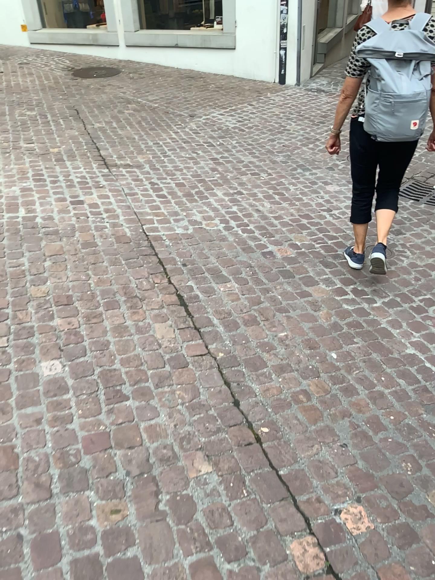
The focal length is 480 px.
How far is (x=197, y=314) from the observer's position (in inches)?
95.5

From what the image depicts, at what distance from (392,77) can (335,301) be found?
1130mm

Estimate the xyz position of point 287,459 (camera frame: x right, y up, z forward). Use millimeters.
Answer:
(256, -634, 1733)

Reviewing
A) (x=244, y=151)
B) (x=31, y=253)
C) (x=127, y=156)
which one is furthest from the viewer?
(x=244, y=151)

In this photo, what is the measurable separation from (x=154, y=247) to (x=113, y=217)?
0.46m

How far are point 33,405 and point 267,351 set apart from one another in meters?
1.02

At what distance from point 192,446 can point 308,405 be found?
20.4 inches

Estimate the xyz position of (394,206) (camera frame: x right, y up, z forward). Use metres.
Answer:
(1.04, 0.45, 2.82)

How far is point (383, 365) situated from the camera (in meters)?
2.20

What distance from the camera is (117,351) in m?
2.13

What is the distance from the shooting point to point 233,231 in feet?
10.6

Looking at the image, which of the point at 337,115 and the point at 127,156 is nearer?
the point at 337,115

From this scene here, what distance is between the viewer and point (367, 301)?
264 centimetres

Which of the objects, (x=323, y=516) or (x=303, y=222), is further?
(x=303, y=222)

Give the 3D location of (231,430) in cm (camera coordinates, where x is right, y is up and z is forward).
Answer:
(6, -56, 182)

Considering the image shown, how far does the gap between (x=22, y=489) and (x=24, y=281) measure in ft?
4.12

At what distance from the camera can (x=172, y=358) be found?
2.14m

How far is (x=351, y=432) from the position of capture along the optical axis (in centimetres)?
186

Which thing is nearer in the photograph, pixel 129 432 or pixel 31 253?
pixel 129 432

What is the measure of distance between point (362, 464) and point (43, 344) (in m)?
1.40

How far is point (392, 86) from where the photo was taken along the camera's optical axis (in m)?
2.17

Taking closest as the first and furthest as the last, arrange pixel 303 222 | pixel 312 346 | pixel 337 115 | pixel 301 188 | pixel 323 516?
1. pixel 323 516
2. pixel 312 346
3. pixel 337 115
4. pixel 303 222
5. pixel 301 188

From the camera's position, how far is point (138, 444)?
173cm
